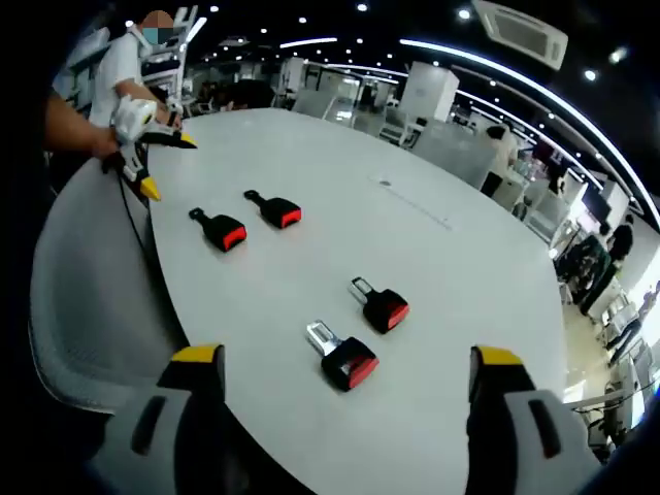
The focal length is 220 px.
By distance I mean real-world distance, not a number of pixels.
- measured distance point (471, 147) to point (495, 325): 99 cm.
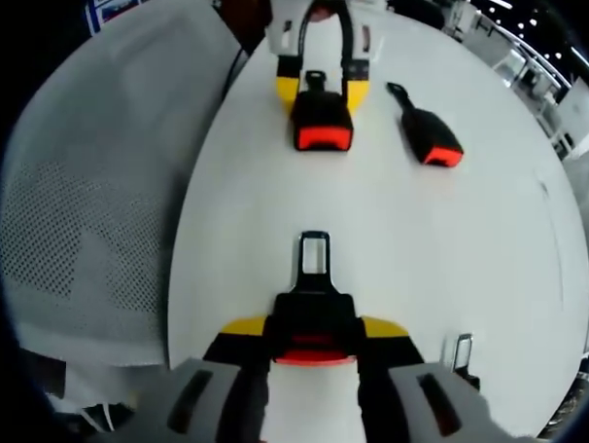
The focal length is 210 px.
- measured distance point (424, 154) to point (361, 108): 9 cm.
